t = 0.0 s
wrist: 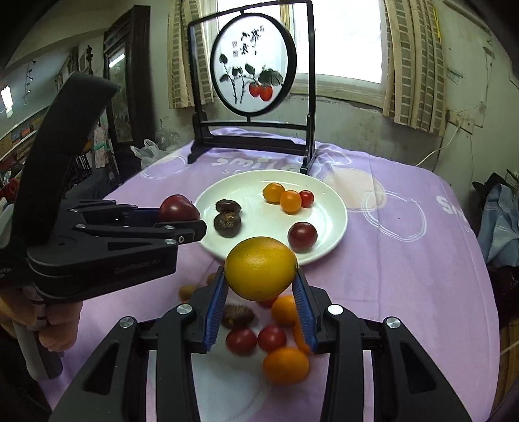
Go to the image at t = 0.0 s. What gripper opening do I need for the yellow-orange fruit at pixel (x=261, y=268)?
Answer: 0.039 metres
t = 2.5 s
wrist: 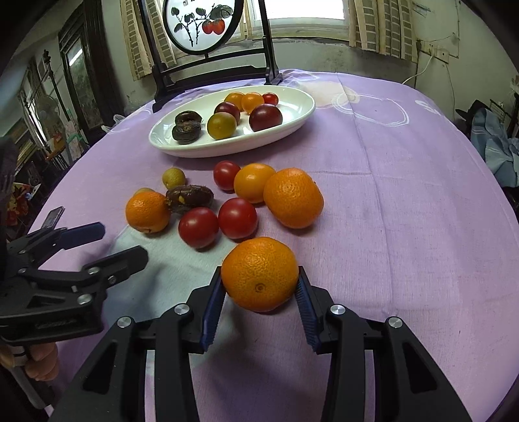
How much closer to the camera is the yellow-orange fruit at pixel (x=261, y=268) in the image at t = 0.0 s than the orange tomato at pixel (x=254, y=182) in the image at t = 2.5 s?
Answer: 0.059 metres
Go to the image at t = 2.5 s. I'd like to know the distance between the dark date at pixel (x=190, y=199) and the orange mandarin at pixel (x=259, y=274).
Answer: 0.087 metres
